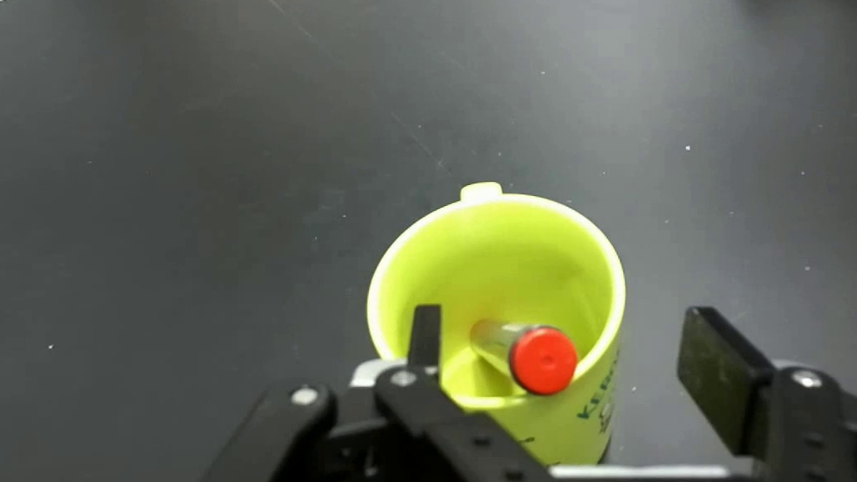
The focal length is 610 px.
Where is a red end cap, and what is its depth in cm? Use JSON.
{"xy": [541, 358], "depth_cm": 17.1}
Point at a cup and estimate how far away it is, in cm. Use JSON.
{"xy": [505, 258], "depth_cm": 24.8}
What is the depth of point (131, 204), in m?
0.419
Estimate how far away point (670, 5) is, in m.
0.453
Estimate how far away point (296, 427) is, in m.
0.104
